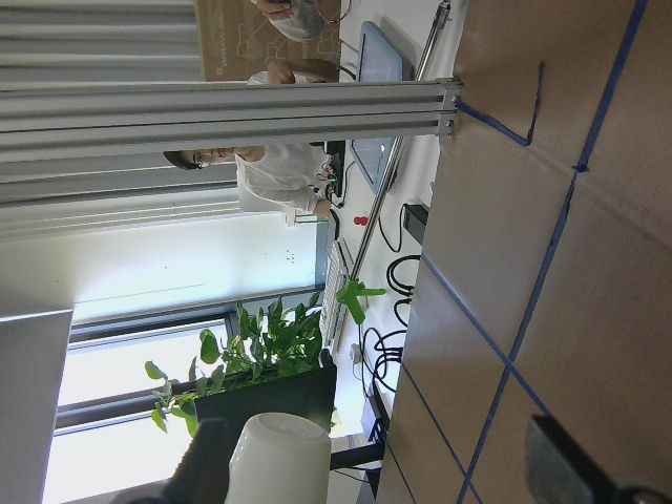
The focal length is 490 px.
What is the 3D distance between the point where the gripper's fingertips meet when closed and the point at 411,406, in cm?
77.1

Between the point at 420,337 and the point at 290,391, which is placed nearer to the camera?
the point at 420,337

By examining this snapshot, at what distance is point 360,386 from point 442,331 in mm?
717

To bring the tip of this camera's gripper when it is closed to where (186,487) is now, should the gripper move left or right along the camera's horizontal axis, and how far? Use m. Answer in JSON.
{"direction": "left", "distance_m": 0.046}

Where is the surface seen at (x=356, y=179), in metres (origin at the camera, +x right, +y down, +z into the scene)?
(0.036, -0.175, 1.210)

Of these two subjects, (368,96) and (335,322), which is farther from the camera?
(335,322)

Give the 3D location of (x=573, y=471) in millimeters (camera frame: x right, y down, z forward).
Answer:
(56, 53, 116)

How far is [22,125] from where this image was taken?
46.6 centimetres

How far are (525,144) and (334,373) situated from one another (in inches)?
29.75

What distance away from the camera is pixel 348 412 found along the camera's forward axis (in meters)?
1.540

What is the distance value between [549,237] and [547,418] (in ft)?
1.252

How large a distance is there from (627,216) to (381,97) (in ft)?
0.968

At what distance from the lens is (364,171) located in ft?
3.523

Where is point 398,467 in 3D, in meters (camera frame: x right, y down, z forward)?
(0.116, 0.447, 0.991)

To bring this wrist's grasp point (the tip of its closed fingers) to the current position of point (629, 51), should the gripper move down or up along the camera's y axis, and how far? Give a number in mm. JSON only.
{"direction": "up", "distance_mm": 214}

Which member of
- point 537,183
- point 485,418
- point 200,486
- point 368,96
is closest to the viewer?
point 200,486

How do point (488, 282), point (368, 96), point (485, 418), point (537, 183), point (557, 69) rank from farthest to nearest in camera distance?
point (485, 418) > point (488, 282) > point (368, 96) > point (537, 183) > point (557, 69)

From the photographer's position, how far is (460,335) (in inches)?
26.82

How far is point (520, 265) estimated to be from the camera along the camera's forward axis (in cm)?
53.6

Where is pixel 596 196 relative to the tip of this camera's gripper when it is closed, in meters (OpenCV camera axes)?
(0.213, -0.106, 0.266)

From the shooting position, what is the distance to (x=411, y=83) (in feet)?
1.900

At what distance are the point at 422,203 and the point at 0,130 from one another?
639mm

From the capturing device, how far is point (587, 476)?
0.366 ft

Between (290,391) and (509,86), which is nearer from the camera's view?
(509,86)

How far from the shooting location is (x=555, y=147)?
0.464 m

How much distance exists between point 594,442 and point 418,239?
0.463 metres

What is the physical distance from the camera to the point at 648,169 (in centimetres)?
37.5
